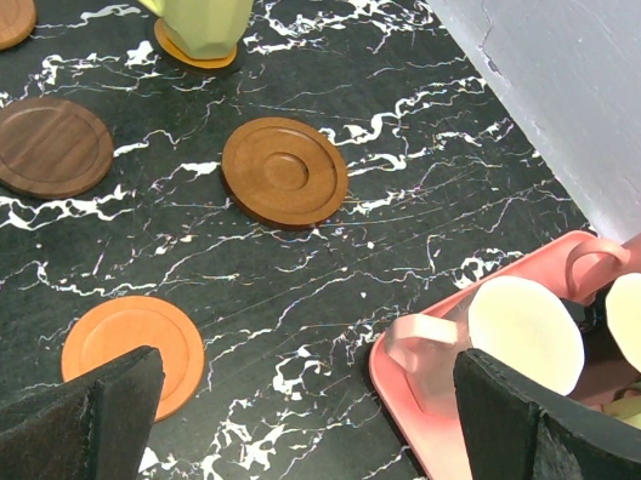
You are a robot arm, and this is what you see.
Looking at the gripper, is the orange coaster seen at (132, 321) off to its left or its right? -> Left
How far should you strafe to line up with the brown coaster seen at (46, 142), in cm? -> Left: 20.3 cm
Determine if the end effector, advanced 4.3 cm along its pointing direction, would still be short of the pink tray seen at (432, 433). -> Yes
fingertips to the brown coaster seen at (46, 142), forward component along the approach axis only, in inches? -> Roughly 10.2 in
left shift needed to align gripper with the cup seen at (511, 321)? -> No
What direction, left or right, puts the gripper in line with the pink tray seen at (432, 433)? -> Right
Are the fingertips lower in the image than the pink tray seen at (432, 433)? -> No
